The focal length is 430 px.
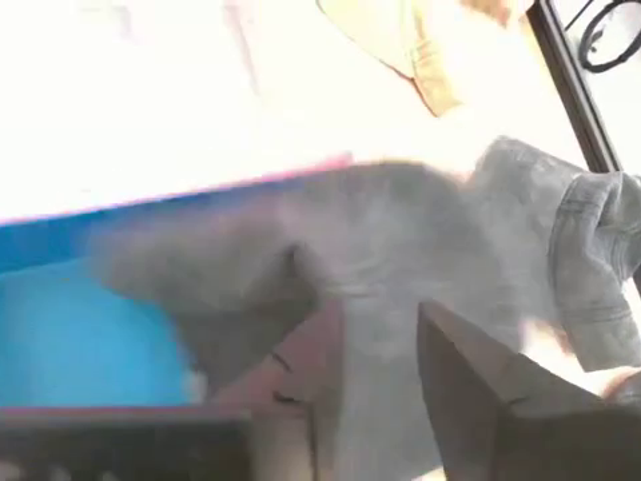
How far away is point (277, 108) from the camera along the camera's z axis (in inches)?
13.67

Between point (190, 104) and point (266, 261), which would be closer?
point (266, 261)

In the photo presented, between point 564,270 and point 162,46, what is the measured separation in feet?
1.173

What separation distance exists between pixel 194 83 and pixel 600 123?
15.21 inches

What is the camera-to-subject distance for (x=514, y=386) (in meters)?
0.063

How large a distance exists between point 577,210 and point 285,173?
0.776 ft

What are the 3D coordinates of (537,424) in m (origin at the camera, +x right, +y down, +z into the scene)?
(0.027, 0.023, 0.053)

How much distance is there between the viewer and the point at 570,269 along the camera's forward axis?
1.088ft

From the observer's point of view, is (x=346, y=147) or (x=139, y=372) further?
(x=346, y=147)

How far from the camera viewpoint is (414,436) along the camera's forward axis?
0.255 m

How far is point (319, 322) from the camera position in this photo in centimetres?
8.9

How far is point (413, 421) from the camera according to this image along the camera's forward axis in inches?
10.13

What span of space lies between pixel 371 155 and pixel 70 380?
26.5 cm

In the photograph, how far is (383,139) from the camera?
36.7 centimetres

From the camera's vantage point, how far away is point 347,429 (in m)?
0.248

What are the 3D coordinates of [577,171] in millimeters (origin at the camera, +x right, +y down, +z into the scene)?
(229, -61, 371)

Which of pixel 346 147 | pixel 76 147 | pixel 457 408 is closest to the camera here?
pixel 457 408

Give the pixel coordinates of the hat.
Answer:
(361,227)
